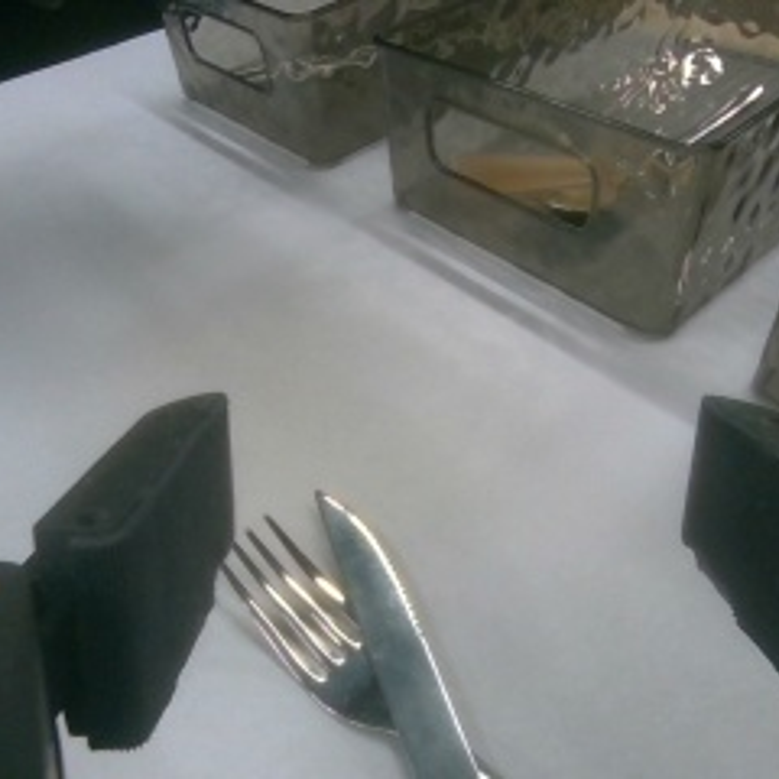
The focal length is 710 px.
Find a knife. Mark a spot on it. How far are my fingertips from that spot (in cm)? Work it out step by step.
Where the fingertips would meet: pixel (450, 431), depth ≈ 11.2 cm
Knife: pixel (378, 598), depth ≈ 19.2 cm
Ahead = object depth − fingertip depth = 19.2 − 11.2 = 8.0 cm
Right of the fingertips ≈ -1.3 cm
Down from the fingertips ≈ 5.0 cm
Straight-line distance = √(ahead² + right² + down²) = √(8.0² + (-1.3)² + 5.0²) = 9.5 cm
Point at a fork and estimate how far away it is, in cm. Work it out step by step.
Location: (313, 634)
Edges: (280, 658), (349, 614)
Span in the image = √((349 − 280)² + (658 − 614)²) = 82 px
Actual span ≈ 2.1 cm
Depth = focal length × actual span ÷ span in the image = 710 × 2.1 ÷ 82 = 18.2 cm
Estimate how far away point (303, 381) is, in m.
0.259
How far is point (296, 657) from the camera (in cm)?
18.5
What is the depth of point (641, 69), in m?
0.417
